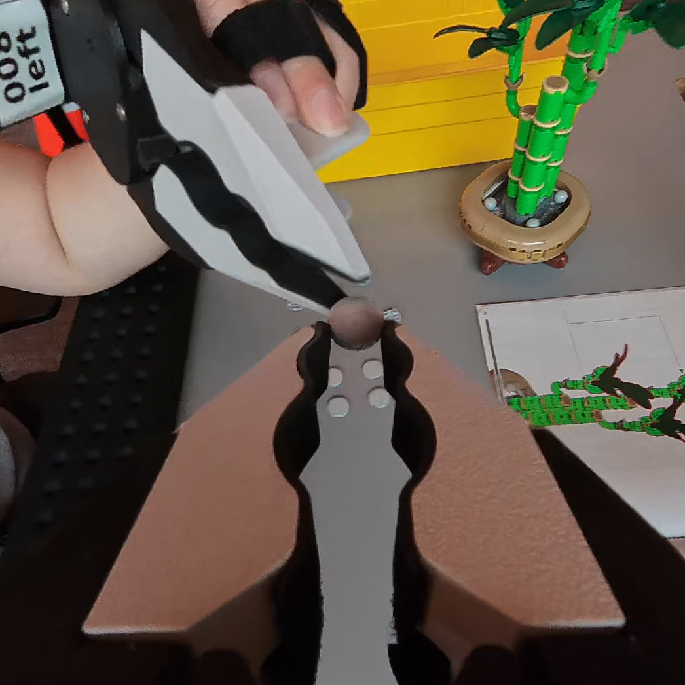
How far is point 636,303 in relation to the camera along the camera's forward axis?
0.415 meters

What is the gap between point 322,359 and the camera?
0.125 meters

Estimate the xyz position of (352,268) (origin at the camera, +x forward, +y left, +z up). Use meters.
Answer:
(0.148, -0.003, 0.020)

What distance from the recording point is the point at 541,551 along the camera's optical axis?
0.230 ft

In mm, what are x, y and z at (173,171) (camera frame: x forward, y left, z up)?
(192, 59, 59)

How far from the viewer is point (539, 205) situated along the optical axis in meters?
0.416

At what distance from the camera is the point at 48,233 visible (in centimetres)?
40.9

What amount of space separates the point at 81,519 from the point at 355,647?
27.4 cm

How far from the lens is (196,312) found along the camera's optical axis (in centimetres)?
46.6

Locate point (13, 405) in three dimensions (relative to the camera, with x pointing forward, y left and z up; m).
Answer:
(0.568, 0.344, -0.069)

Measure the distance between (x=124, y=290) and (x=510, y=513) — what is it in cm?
44.4

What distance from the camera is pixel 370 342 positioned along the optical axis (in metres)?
0.150

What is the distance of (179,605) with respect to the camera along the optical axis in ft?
0.214

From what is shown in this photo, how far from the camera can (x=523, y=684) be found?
0.196 ft
